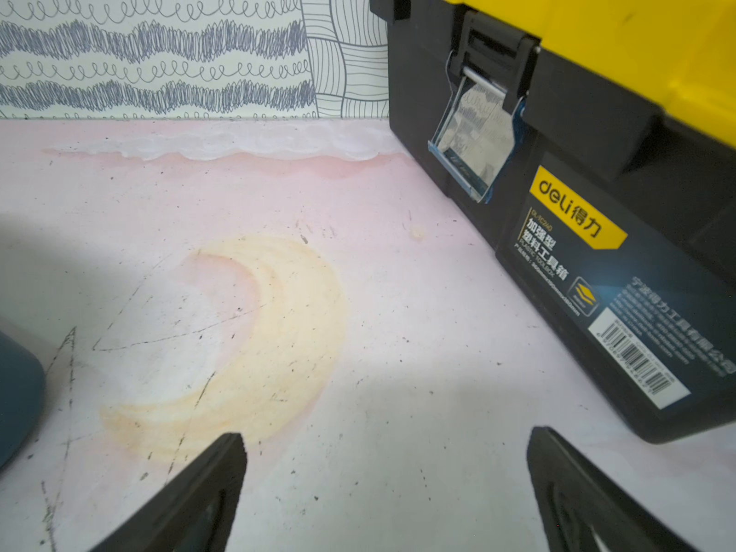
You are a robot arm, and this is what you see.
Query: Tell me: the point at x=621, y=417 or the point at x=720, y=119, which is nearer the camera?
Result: The point at x=720, y=119
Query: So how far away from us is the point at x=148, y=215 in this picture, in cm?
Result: About 27.9 cm
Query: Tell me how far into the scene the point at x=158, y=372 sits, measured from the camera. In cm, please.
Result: About 18.9 cm
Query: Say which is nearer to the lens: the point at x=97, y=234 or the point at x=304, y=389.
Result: The point at x=304, y=389
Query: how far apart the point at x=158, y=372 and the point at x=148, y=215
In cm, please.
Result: About 15.2 cm
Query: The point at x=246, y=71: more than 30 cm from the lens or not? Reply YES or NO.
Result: YES
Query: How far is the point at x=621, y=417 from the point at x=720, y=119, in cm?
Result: About 14.5 cm
